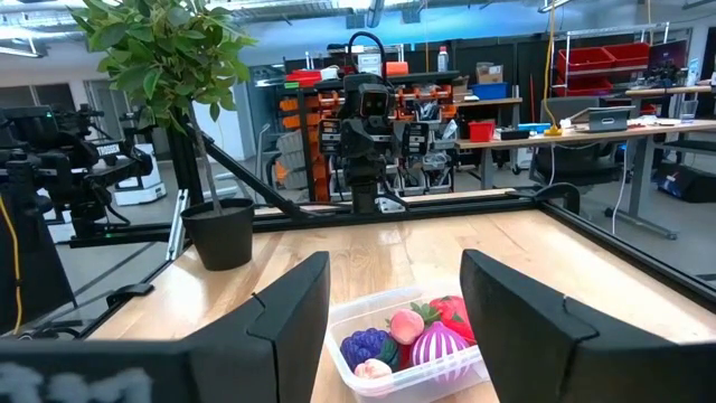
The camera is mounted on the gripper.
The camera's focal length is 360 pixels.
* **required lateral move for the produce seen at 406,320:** right
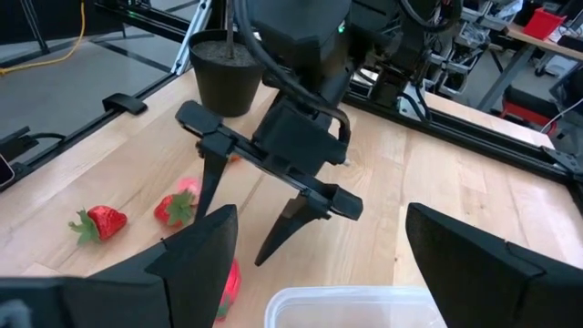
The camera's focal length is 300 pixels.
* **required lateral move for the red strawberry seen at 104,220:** left
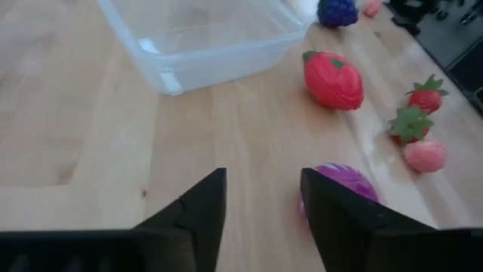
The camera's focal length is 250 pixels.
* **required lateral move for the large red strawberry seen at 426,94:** right
